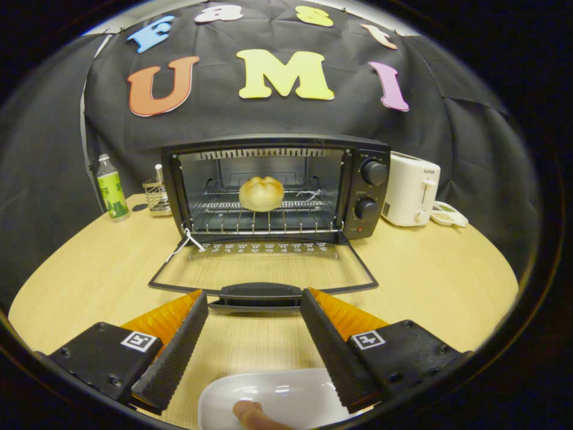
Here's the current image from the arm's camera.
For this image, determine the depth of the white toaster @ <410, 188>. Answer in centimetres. 34 cm
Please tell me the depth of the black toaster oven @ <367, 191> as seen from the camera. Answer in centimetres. 27 cm
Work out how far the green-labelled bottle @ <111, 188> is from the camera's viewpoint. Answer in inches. 13 in
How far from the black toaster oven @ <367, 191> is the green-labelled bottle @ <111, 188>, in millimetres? 542 mm
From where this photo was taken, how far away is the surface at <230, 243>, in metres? 0.32 m
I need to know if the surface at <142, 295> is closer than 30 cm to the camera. Yes
